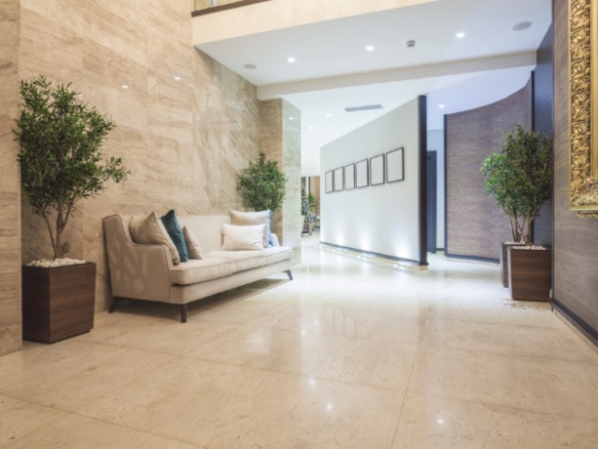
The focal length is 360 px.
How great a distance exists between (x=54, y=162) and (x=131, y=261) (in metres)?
1.16

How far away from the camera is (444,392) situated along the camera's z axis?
6.21 ft

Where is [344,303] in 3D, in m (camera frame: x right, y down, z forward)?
(0.51, 0.86, 3.93)

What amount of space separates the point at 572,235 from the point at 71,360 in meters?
3.94

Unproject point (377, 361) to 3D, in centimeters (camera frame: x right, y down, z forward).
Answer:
(51, 89, 231)

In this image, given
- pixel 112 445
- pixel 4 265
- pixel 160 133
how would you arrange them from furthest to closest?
pixel 160 133 > pixel 4 265 > pixel 112 445

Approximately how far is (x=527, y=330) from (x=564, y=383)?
3.45 feet

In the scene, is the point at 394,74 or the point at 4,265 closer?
the point at 4,265

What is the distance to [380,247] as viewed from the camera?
25.4ft

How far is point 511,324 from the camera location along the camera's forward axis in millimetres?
3128

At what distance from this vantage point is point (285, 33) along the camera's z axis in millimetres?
4501

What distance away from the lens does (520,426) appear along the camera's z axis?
1582 millimetres

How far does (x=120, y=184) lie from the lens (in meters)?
3.86

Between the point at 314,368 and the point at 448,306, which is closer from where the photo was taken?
the point at 314,368

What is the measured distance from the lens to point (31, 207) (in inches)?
121

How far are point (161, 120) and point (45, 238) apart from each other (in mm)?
1919

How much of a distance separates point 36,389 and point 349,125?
790cm

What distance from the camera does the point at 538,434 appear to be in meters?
1.51

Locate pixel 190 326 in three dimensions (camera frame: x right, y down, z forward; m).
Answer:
(-0.95, 0.89, 3.16)

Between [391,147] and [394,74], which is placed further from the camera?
[391,147]

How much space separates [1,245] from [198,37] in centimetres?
365

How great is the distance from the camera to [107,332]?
3.02 meters

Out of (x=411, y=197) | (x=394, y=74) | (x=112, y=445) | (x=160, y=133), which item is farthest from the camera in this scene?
(x=411, y=197)
